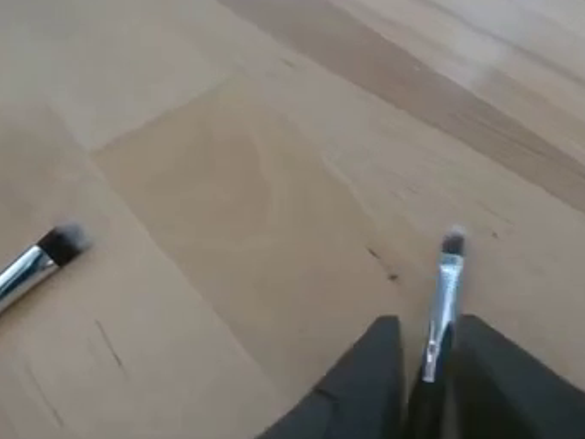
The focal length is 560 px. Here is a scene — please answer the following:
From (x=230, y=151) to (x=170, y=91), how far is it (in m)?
0.027

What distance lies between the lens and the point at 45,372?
0.338ft

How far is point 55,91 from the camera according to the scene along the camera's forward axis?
152 millimetres

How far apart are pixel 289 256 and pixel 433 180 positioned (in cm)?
3.6

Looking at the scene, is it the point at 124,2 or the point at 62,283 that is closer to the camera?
the point at 62,283

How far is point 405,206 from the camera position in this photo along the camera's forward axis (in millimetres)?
116

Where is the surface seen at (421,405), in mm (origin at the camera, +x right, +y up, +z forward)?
(22, -32, 92)

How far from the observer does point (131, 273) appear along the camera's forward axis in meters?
0.114

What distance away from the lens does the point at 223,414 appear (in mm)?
94

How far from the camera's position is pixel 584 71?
0.135m

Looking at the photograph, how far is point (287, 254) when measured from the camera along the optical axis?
4.42 inches

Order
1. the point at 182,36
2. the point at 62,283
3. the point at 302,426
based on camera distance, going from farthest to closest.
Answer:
the point at 182,36
the point at 62,283
the point at 302,426

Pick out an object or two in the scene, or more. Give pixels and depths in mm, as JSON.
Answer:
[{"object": "thin brush", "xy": [438, 306], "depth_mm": 100}, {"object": "silvery ferrule", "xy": [433, 345], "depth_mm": 96}]

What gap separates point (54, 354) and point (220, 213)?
0.041 m

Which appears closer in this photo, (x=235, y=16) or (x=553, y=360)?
(x=553, y=360)

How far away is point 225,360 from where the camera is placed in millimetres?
99

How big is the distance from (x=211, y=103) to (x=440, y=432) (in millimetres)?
94

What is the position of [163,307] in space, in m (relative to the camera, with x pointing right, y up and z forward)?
(-0.024, -0.017, 0.108)
